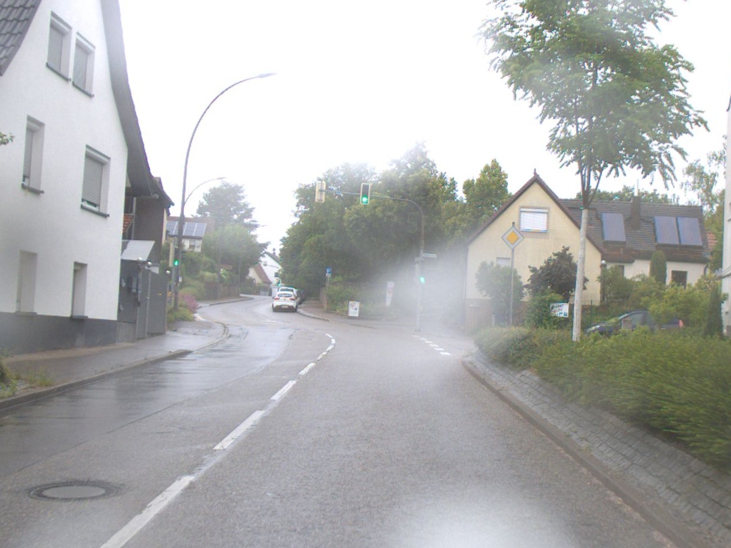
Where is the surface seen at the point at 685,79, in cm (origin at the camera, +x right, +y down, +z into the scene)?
(521, -302, 1563)

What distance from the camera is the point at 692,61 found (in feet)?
51.3

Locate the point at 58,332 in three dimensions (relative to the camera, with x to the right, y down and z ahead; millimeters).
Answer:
(-6119, 1105, 19720)

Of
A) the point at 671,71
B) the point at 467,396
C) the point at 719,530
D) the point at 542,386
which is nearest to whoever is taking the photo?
the point at 719,530

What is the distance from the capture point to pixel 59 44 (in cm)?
1956

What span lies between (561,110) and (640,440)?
7.14m

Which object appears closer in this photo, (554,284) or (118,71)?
(118,71)

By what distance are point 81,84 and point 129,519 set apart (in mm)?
15637

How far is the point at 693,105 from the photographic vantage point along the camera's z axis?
1539 cm

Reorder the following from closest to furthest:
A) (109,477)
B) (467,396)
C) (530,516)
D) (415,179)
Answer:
(530,516) < (109,477) < (467,396) < (415,179)

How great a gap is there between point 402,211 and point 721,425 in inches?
2351

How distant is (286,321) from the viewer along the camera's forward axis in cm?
7410

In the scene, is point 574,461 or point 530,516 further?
point 574,461

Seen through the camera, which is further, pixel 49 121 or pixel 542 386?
pixel 49 121

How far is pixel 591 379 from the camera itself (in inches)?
408

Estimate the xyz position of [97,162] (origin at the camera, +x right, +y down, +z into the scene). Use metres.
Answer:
(-5.90, -2.34, 21.77)

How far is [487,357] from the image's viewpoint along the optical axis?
65.0 ft

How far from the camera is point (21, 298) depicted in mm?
18610

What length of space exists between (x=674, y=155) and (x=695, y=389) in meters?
8.71

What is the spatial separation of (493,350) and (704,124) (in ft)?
18.0

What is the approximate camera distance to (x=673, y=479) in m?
7.01

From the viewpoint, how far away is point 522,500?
7.16 m

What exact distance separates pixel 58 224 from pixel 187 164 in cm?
2184
